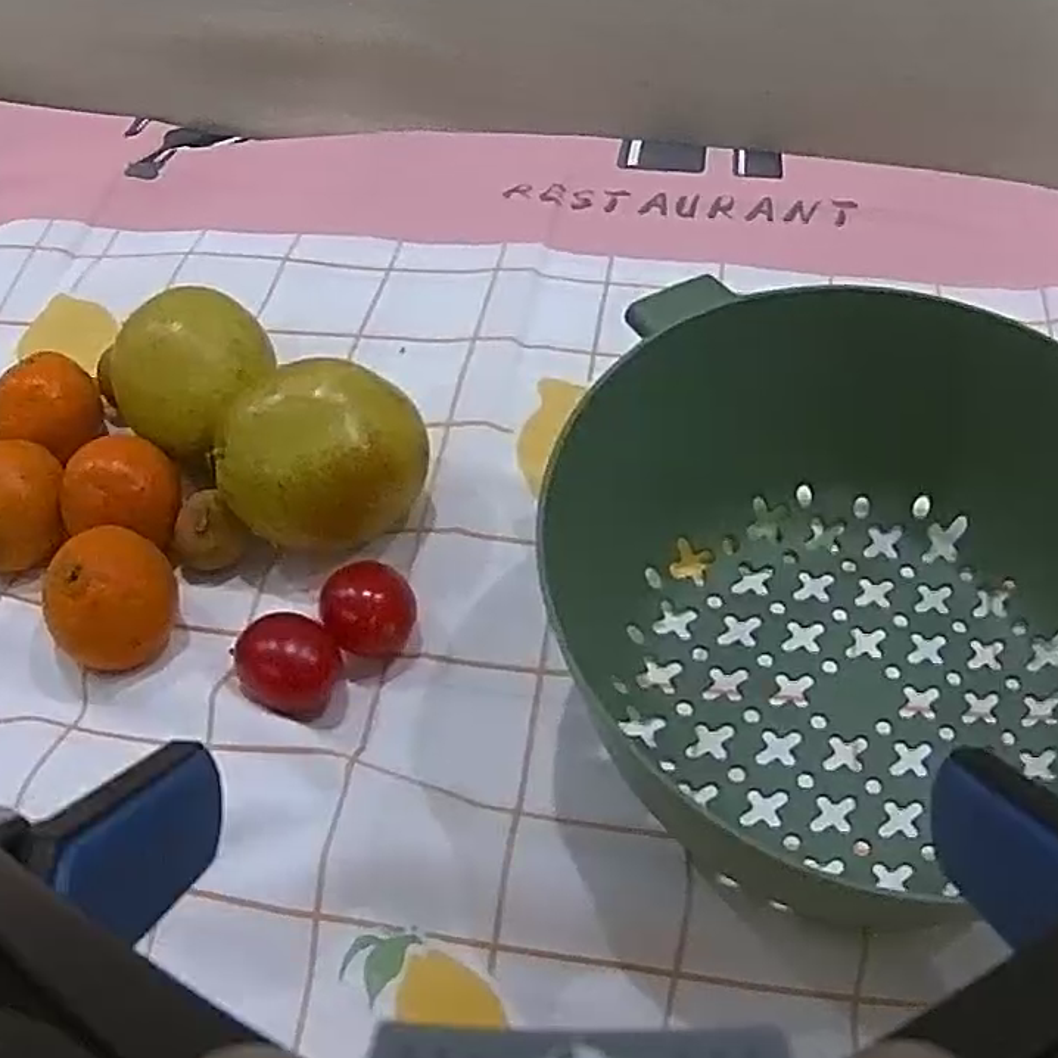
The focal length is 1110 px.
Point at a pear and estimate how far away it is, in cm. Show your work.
Position in the image: (321, 454)
Opposite edges: (217, 454), (429, 454)
Span in pixels = 429 - 217 = 212 px
True span ≈ 6.8 cm
Distance from the camera = focal length × true span / span in pixels = 1110 × 6.8 / 212 = 35.6 cm
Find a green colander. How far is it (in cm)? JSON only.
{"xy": [846, 534], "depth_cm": 36.9}
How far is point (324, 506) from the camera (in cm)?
33.5
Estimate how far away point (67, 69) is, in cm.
59.4
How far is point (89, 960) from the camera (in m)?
0.07
